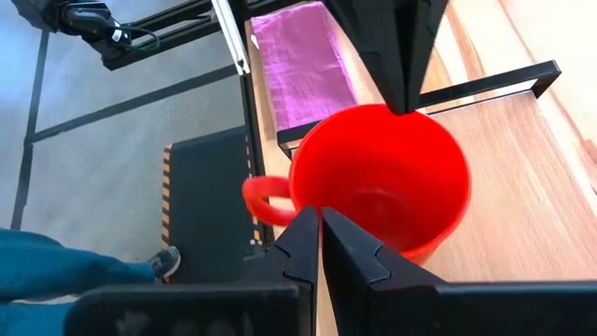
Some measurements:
[request] Estimate the true distance between the spot at (97,20) and the spot at (501,121). Round it.
[reply] around 58 centimeters
[request] Estimate the true distance between the spot at (78,41) and the spot at (91,91). Round it.
[reply] around 48 centimeters
[request] Estimate the true distance between the spot at (97,156) and the spot at (472,237). Round it.
[reply] around 186 centimeters
[request] When you look at this photo, can you tell me which of the two, the spot at (78,41) or the spot at (97,20), is positioned farther away from the camera that took it?
[reply] the spot at (78,41)
[request] Who's farther from the camera here, the spot at (97,156) or the spot at (501,121)?
[reply] the spot at (97,156)
[request] Does the spot at (472,237) or the spot at (218,130) sit farther from the camera?
[reply] the spot at (218,130)
